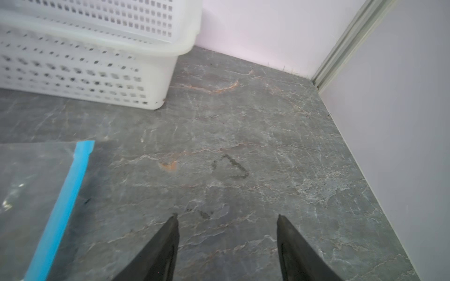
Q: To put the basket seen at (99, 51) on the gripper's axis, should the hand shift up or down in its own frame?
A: It's up in the gripper's frame.
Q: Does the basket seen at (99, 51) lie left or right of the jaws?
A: My answer: left.
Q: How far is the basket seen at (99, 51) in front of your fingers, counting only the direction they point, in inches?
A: Roughly 3.7 in.
